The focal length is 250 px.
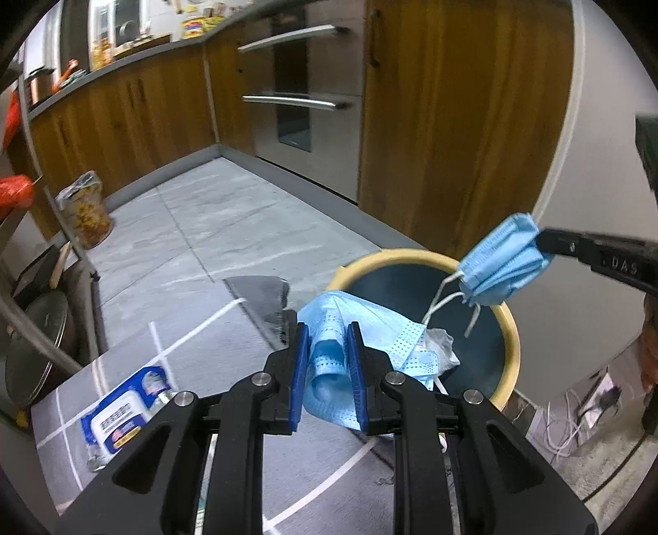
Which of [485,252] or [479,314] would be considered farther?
[479,314]

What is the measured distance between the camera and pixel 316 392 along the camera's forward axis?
0.110 m

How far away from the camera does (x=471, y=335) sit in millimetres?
337

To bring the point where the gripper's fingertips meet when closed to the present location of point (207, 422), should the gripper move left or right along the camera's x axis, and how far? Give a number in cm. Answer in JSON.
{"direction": "left", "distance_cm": 3.6}

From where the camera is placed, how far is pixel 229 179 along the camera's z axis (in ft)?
3.666

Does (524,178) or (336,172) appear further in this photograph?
(336,172)

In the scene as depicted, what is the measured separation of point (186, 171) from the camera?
123.1 centimetres

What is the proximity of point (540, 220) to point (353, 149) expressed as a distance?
0.488 m

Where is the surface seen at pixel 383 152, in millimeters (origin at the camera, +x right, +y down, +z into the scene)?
(137, -279, 543)

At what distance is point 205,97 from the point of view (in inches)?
40.82

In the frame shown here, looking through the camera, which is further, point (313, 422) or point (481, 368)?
point (481, 368)

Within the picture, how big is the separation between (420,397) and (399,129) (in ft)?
1.816

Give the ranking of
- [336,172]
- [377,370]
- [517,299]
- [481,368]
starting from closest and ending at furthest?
[377,370]
[481,368]
[517,299]
[336,172]

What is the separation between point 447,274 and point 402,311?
4.47 inches

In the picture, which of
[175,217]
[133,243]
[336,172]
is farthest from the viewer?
[175,217]

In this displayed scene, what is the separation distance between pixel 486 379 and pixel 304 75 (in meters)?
0.809

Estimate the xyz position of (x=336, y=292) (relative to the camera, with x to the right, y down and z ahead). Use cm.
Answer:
(0.5, 1.2, 13.8)

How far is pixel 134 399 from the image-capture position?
19.8 centimetres

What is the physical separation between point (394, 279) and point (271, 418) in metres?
0.326

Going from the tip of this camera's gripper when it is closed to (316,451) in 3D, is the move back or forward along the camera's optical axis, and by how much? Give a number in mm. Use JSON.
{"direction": "forward", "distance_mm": 71}

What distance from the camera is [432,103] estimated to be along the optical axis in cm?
38.4

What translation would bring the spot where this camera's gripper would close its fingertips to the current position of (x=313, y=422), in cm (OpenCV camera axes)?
(-1.3, 12.0, 9.2)

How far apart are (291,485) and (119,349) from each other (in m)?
0.298

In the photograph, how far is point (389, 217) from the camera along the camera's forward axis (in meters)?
0.647

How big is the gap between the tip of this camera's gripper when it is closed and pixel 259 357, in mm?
176

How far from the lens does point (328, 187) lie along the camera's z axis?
2.533ft

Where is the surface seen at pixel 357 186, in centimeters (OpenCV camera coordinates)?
(8.7, -23.3, 67.8)
